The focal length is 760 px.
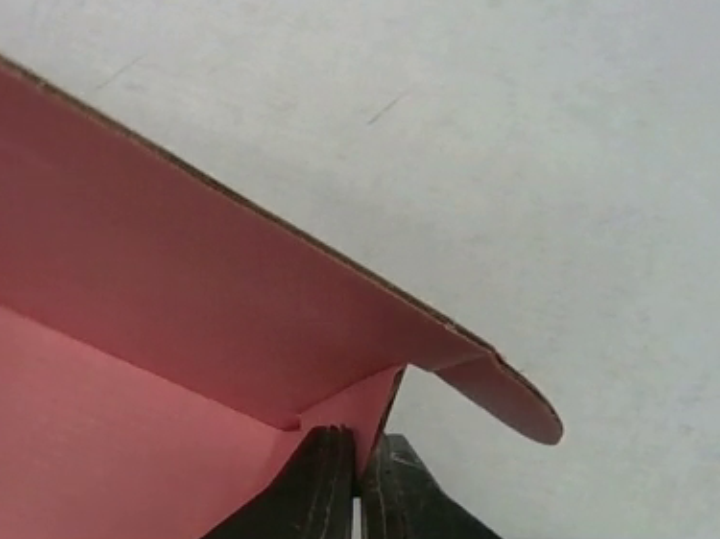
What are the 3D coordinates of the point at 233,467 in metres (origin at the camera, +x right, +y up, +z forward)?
(-0.037, -0.057, 0.216)

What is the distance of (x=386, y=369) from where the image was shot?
5.30 inches

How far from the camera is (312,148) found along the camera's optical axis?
248 millimetres

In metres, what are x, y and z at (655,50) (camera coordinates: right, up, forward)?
(0.110, 0.081, 0.286)

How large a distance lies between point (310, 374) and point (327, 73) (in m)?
0.130

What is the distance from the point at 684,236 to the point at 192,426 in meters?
0.183

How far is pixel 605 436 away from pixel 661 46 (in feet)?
0.483

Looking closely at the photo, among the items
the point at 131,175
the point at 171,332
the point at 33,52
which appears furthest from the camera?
the point at 33,52

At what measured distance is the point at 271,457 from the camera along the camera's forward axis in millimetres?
219

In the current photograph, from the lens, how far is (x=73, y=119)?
4.07 inches

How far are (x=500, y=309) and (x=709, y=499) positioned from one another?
0.097 metres

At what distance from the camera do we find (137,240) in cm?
13.2

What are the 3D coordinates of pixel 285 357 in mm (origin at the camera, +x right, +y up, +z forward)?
(-15, -18, 156)

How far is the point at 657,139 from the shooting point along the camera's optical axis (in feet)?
0.911

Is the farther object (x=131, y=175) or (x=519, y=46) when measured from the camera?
(x=519, y=46)

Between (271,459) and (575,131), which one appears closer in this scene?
(271,459)

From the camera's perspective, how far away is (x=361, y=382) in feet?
0.477

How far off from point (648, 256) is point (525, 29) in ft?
0.301

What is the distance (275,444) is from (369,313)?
115 mm

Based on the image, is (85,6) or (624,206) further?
(624,206)

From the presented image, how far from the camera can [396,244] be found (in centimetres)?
24.7

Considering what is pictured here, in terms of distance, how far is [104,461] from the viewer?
0.207 meters

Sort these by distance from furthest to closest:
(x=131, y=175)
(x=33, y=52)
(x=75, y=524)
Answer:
1. (x=33, y=52)
2. (x=75, y=524)
3. (x=131, y=175)
